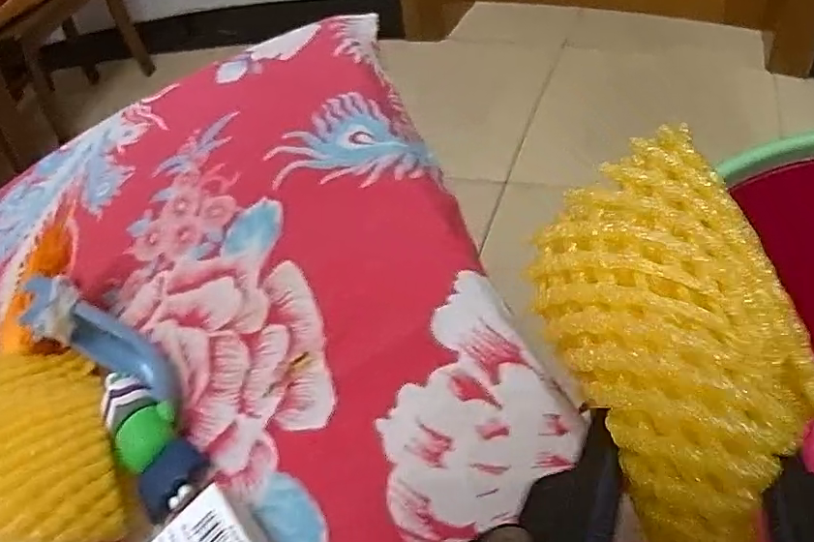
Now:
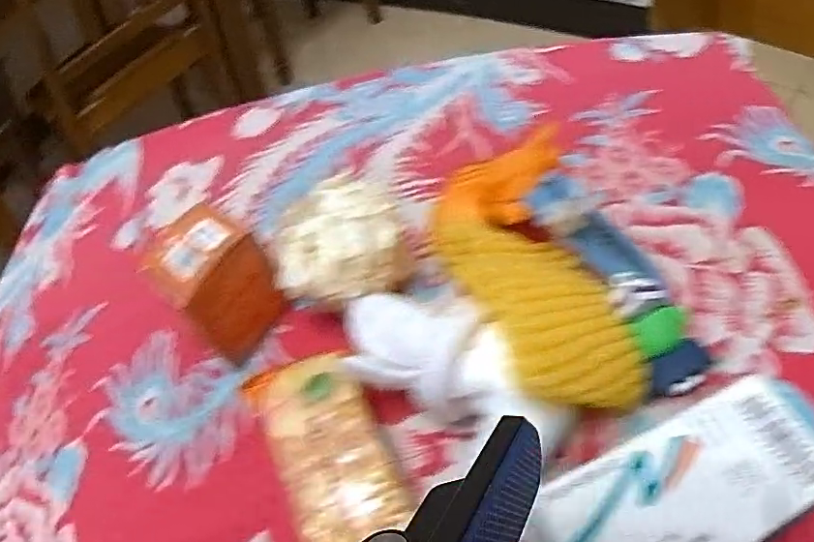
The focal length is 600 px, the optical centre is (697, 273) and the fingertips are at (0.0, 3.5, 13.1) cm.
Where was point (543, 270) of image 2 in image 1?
[29, 397]
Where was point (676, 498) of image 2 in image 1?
out of view
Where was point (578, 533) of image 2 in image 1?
out of view
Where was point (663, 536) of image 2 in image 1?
out of view
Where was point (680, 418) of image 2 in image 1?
out of view
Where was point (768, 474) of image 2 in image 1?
out of view
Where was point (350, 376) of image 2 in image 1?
out of view
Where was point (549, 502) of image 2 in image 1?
out of view
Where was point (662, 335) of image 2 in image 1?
[142, 443]
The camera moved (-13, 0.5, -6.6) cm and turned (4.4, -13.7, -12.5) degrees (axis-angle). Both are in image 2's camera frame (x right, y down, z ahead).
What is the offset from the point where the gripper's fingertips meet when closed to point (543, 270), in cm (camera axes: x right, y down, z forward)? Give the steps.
Same point in image 1: (29, 397)
Lens distortion: too large to triangulate
Depth by eye ≈ 19.7 cm
Right of the camera = (x - centre x) * depth / focal length = (543 - 697) * 19.7 / 600 = -5.1 cm
Down from the camera = (y - centre y) * depth / focal length = (270 - 273) * 19.7 / 600 = -0.1 cm
From the fingertips = (right, down, depth) - fingertips = (-5.1, -0.1, 19.7) - (0.0, 3.5, 13.1) = (-5.1, -3.6, 6.6) cm
Would the fingertips close on that exact spot? no
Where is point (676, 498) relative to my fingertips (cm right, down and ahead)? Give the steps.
Same point in image 1: out of view, so can't triangulate
Depth by eye ≈ 17.1 cm
Right of the camera ≈ -0.7 cm
Down from the camera ≈ 6.8 cm
From the fingertips = (right, down, depth) - fingertips = (-0.7, 6.8, 17.1) - (0.0, 3.5, 13.1) = (-0.7, 3.3, 4.0) cm
Would the fingertips close on that exact spot? no
